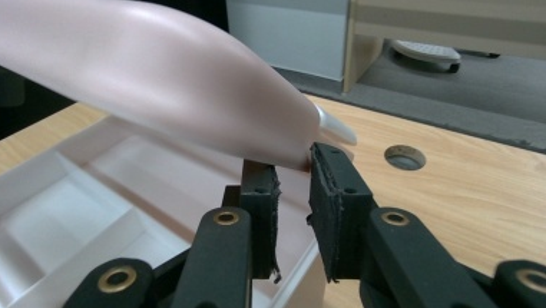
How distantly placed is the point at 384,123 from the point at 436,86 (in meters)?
1.42

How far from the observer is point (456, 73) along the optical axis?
1.73 metres

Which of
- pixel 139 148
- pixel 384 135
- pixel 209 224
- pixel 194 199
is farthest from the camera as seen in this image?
pixel 384 135

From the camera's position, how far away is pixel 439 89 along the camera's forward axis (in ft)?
5.33

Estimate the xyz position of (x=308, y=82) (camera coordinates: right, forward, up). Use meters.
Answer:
(0.197, 1.723, 0.397)

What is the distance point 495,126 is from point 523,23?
1.416ft

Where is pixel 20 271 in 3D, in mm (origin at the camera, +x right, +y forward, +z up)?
(-155, 186, -72)

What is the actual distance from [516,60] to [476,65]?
0.23 m

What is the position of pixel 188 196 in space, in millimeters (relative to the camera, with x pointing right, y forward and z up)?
(-64, 232, -32)

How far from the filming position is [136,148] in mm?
272

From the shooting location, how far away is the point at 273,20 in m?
1.64

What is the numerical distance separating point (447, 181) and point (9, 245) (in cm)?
40.9

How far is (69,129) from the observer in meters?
0.48

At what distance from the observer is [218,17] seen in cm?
176.1

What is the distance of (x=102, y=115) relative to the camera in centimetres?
51.4

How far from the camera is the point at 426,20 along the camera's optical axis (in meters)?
1.29

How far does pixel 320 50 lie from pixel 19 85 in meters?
1.55

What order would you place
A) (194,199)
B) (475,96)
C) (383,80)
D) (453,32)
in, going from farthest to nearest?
(383,80), (475,96), (453,32), (194,199)

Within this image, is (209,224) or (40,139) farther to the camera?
(40,139)

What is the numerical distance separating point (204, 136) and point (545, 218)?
38.3 centimetres

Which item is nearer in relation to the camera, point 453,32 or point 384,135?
point 384,135

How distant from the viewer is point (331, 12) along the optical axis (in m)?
1.45

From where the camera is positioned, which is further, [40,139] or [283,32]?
[283,32]
